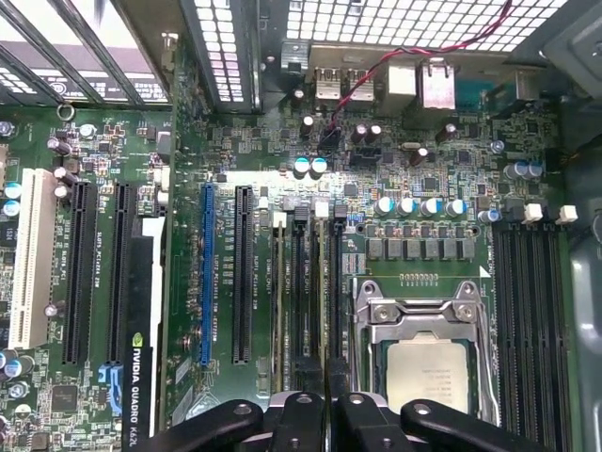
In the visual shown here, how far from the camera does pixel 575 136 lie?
208 mm

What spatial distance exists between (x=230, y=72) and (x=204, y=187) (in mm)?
56

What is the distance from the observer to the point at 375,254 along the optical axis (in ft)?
0.650

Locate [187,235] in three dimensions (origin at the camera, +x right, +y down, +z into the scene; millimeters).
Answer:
(-45, 2, 149)

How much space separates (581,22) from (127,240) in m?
0.229

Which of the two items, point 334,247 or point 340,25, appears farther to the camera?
point 334,247

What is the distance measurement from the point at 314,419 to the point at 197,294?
0.279 feet

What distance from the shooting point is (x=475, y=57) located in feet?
0.602

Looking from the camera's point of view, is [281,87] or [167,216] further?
[281,87]

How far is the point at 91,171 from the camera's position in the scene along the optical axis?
0.640 ft

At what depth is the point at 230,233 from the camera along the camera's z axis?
19.8 cm

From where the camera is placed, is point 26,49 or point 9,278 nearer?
point 26,49

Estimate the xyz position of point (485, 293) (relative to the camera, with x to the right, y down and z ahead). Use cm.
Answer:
(10.3, 3.5, 20.6)

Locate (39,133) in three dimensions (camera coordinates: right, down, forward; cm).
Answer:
(-13.8, -5.2, 19.5)

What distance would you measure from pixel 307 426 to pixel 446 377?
0.399 feet

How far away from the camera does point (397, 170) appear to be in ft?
0.688

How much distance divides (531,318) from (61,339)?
0.823 feet

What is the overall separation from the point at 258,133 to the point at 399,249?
9.9 cm

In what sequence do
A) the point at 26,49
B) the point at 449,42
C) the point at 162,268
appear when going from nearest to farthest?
the point at 162,268
the point at 26,49
the point at 449,42

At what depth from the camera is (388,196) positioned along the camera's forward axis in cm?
20.7

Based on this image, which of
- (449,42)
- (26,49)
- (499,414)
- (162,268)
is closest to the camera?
(162,268)

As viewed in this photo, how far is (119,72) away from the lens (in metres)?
0.165

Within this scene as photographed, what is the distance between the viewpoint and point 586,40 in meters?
0.156
